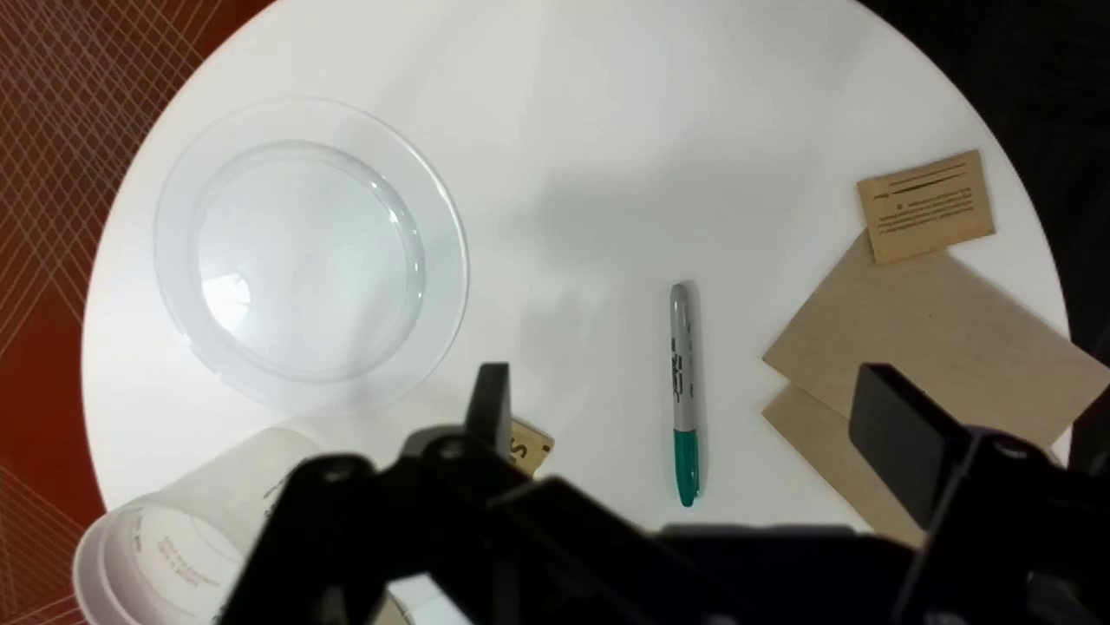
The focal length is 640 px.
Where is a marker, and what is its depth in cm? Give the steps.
Pixel: (680, 298)
Edges: (679, 284), (688, 506)
Apparent size = √((688 - 679)² + (506 - 284)²) = 222 px
True size ≈ 13.9 cm
Distance from the camera = focal length × true size / apparent size = 640 × 13.9 / 222 = 40.1 cm
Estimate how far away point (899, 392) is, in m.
0.140
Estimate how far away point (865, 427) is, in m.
0.155
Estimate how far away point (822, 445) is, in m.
0.385
